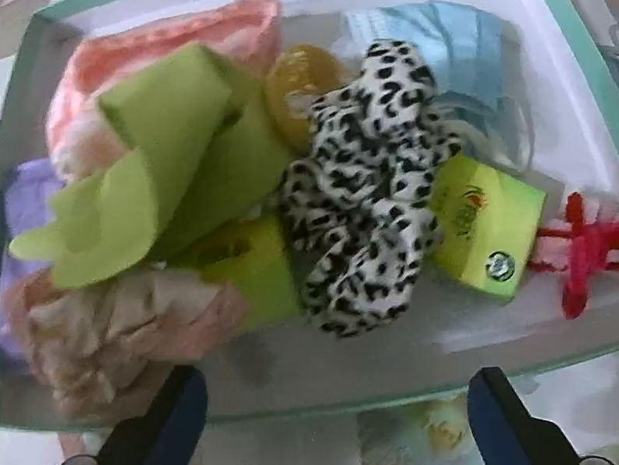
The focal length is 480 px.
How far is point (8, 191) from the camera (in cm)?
19.1
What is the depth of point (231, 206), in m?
0.16
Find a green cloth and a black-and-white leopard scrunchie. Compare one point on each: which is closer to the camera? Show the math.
Green cloth: pixel (191, 119), depth: about 13.0 cm
Black-and-white leopard scrunchie: pixel (352, 200), depth: about 15.3 cm
Comparison: 13.0 < 15.3
Closer: green cloth
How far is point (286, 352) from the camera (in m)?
0.18
